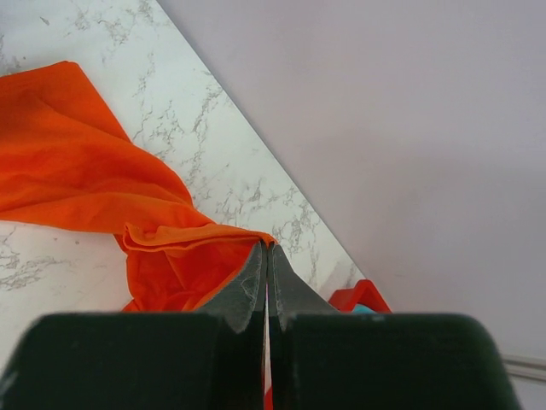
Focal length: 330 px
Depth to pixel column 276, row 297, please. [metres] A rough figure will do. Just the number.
0.09
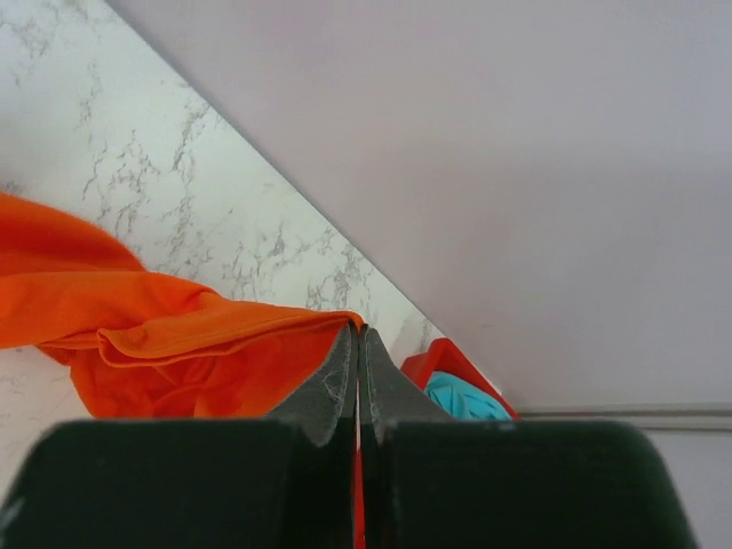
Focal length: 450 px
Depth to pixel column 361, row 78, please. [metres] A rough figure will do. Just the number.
0.44
